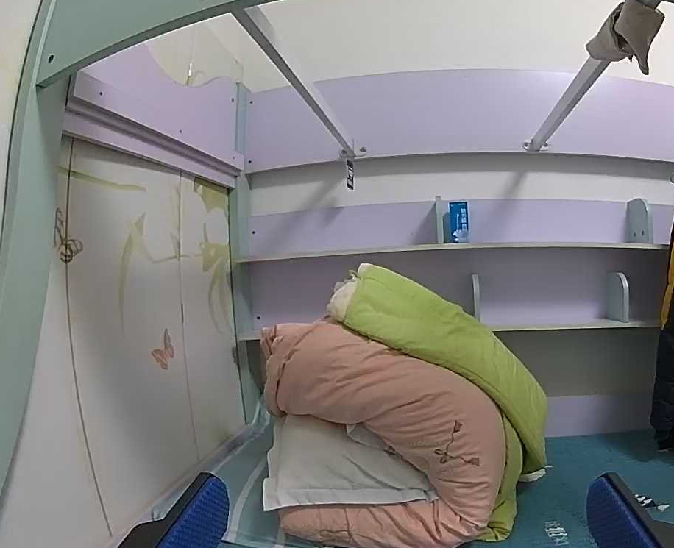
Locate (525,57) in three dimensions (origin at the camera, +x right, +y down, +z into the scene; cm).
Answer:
(59.5, -76.4, 131.3)

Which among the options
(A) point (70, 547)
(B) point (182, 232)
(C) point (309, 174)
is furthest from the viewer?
(C) point (309, 174)

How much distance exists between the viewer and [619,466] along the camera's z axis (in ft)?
3.169

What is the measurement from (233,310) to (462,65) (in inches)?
43.11

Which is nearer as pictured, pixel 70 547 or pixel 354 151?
pixel 70 547

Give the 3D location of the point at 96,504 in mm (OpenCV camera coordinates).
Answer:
(-490, 415, 704)

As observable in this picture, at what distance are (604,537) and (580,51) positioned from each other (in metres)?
1.644

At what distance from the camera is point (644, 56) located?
48.7cm

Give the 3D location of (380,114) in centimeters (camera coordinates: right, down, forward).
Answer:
(12.7, -52.4, 140.9)

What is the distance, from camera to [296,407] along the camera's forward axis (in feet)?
3.024

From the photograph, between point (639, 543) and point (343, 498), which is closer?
point (639, 543)

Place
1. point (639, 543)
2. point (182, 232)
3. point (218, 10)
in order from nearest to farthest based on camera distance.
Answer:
point (639, 543)
point (218, 10)
point (182, 232)

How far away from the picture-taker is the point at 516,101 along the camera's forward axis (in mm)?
1305

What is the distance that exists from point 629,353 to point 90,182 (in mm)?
1538

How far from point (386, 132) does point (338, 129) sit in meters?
0.318

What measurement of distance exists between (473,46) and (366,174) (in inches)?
23.10

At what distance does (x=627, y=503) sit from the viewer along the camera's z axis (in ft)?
0.252

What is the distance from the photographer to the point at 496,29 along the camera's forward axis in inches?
52.65

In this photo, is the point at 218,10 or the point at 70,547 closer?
the point at 218,10

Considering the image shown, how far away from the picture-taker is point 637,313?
1.157 m

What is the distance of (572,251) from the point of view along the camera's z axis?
1228mm

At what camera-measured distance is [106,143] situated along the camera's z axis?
31.74 inches

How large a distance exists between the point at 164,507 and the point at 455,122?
4.408 feet
